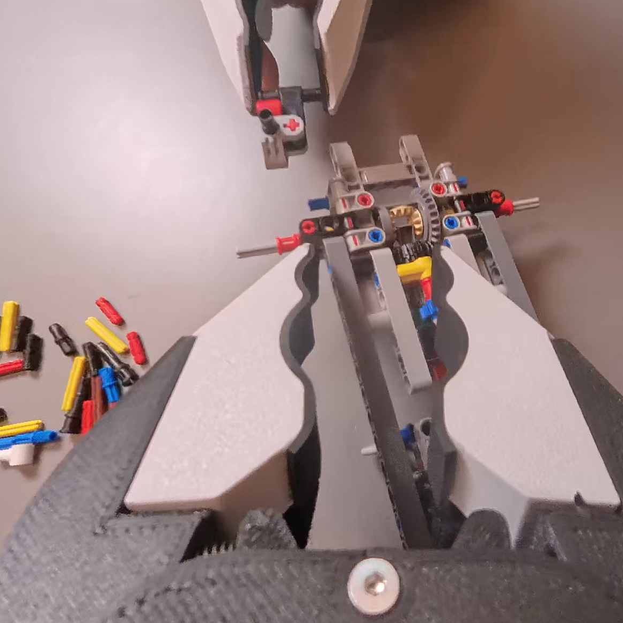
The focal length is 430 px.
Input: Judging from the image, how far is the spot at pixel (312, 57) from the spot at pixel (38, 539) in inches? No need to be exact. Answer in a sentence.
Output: The direct distance between the spot at pixel (312, 57) and the spot at pixel (38, 539) works out to 10 inches.
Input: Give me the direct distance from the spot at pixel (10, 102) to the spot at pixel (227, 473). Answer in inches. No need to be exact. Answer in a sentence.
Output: Measured point to point, the spot at pixel (10, 102) and the spot at pixel (227, 473) are 11 inches apart.
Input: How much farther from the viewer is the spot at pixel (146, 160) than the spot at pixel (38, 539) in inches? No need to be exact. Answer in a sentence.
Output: The spot at pixel (146, 160) sits deeper in the scene than the spot at pixel (38, 539), by 7 inches.
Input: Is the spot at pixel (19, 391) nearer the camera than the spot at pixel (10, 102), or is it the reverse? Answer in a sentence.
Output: Of the two, the spot at pixel (19, 391) and the spot at pixel (10, 102), the one nearest the camera is the spot at pixel (19, 391).
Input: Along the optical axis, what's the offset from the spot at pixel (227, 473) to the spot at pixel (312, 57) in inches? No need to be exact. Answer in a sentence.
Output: Seen from the camera, the spot at pixel (312, 57) lies further off than the spot at pixel (227, 473) by about 7 inches.
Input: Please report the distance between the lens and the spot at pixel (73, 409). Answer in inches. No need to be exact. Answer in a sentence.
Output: The depth of the spot at pixel (73, 409) is 8 inches.
